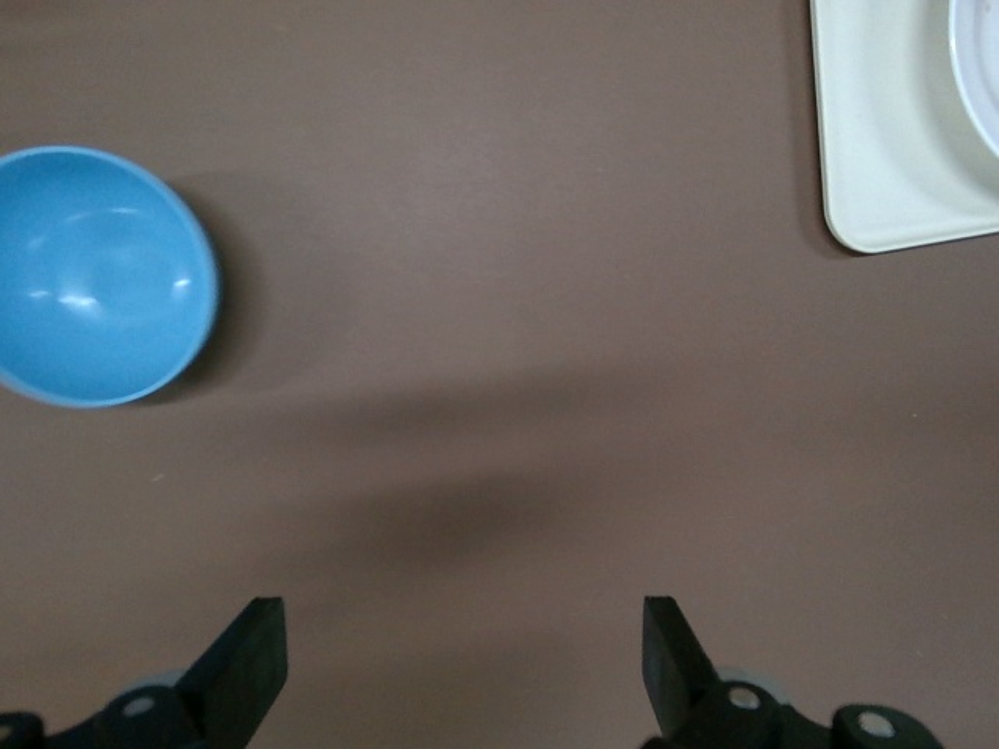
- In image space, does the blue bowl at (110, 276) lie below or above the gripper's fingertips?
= Above
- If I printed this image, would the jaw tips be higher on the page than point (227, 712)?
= Yes
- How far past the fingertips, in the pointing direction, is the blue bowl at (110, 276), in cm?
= 19.7
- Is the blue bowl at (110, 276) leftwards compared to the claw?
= Yes
